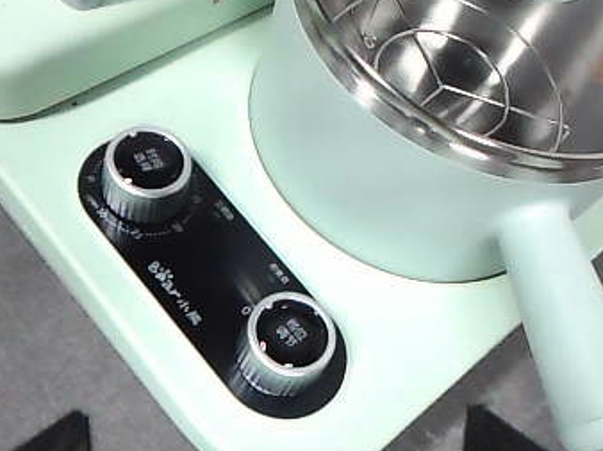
**Question:** Give the knob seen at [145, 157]'s coordinates in the camera frame, in metres, with axes x right, y down, z forward.
**Answer:** (-0.050, -0.033, 0.305)

**Question:** Determine the vector, in metres, from the camera's origin to the lid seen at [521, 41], with components along x right, y down, z forward.
**Answer:** (0.104, -0.085, 0.342)

